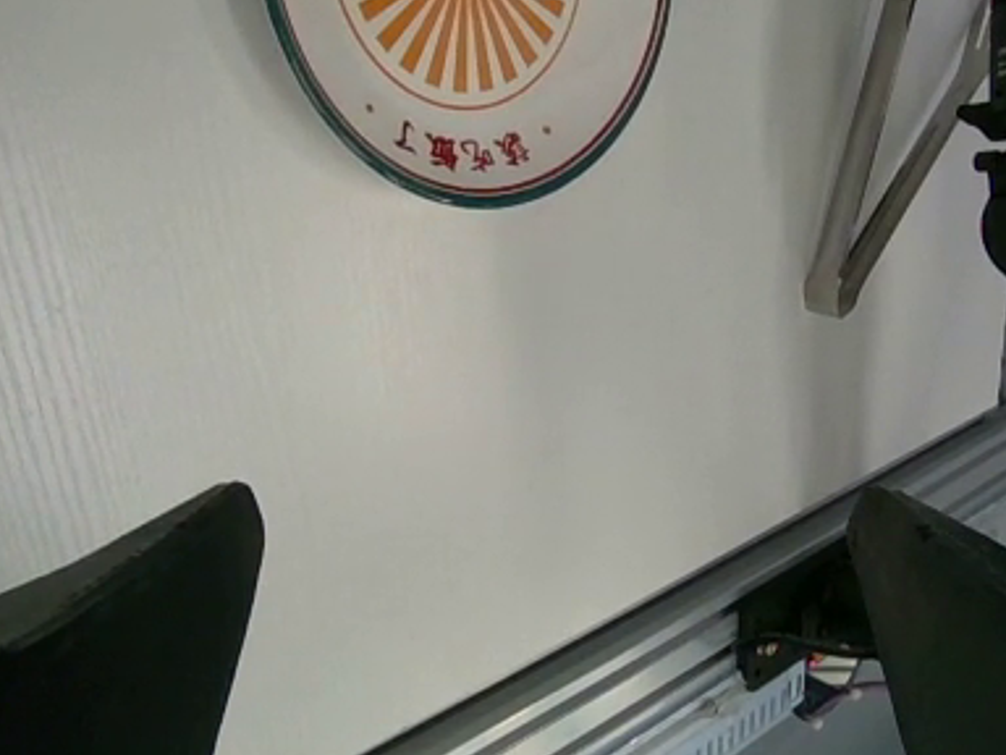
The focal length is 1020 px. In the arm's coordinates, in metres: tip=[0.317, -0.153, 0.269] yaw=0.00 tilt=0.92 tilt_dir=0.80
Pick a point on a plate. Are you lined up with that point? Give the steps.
Plate: pixel (480, 79)
Going straight down, the gripper lands at: (37, 278)
Gap right in the image ≈ 0.178 m
Gap up in the image ≈ 0.067 m
Image right, in the arm's axes = (cos(yaw), sin(yaw)) = (cos(0.00), sin(0.00)) = (1.000, 0.000)
Image up, in the arm's axes = (-sin(yaw), cos(yaw)) = (0.000, 1.000)
Move = gap right · image right + gap up · image up = 0.178 · (1.000, 0.000) + 0.067 · (0.000, 1.000) = (0.178, 0.067) m
Goal = tip + move = (0.317, -0.153) + (0.178, 0.067) = (0.495, -0.086) m
Length of the move = √(0.178² + 0.067²) = 0.190 m
Lined up (within 0.02 m)? 0.190 ≥ 0.02, so no
